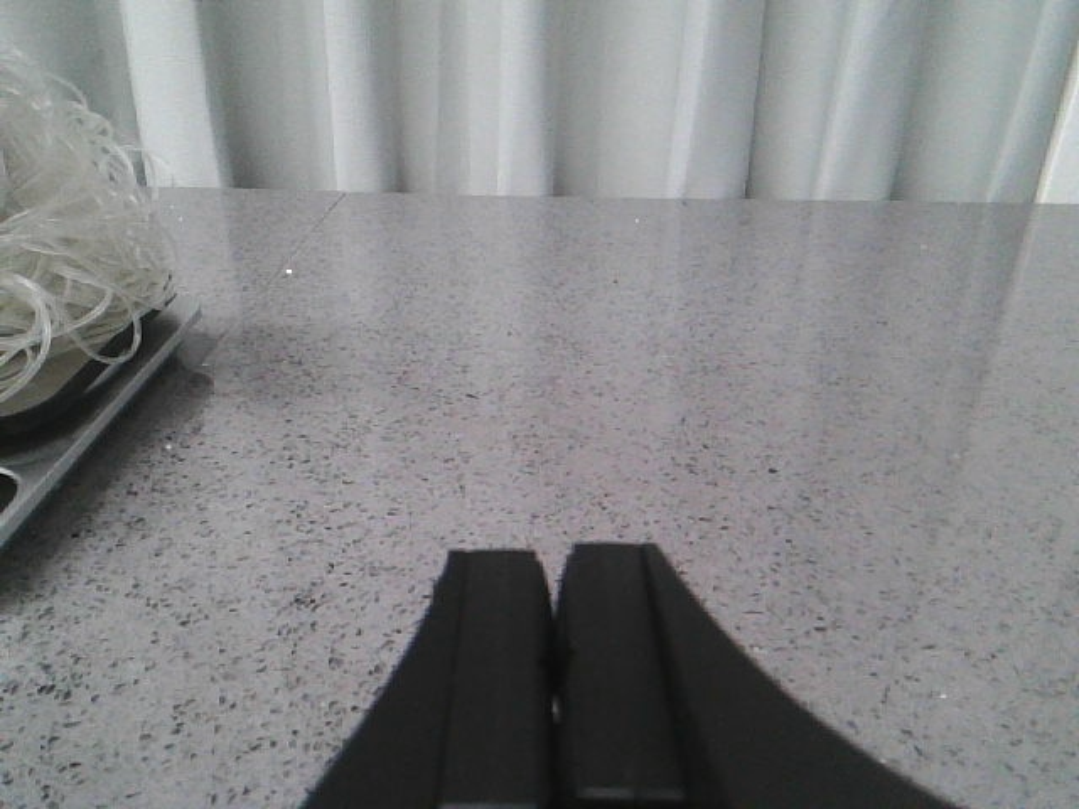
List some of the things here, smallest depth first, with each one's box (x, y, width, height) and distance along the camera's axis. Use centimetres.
gray metal tray: [0, 297, 201, 251], 25.7 cm
white string bundle: [0, 49, 172, 354], 30.2 cm
white curtain: [0, 0, 1079, 202], 66.5 cm

